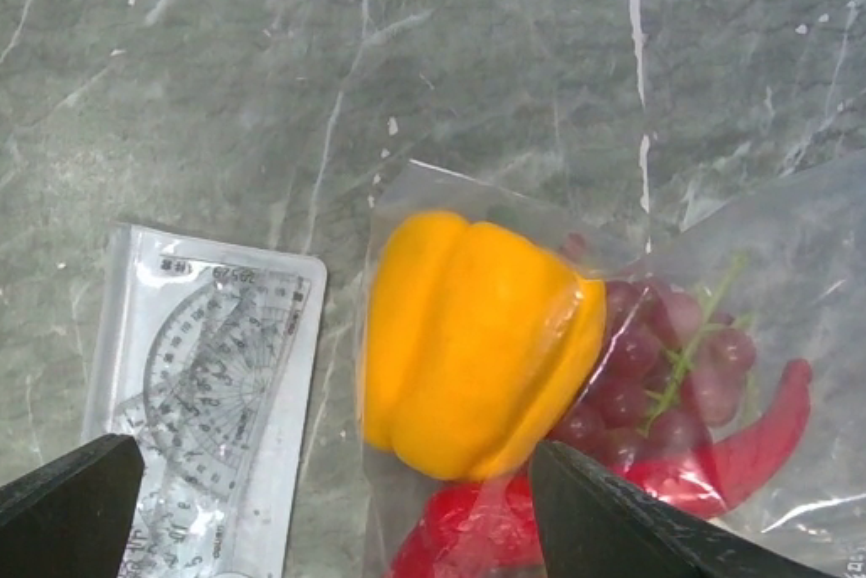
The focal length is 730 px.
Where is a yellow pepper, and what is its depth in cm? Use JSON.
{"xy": [486, 327], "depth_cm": 20.7}
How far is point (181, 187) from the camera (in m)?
0.276
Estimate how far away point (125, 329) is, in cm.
27.2
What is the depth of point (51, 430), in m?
0.272
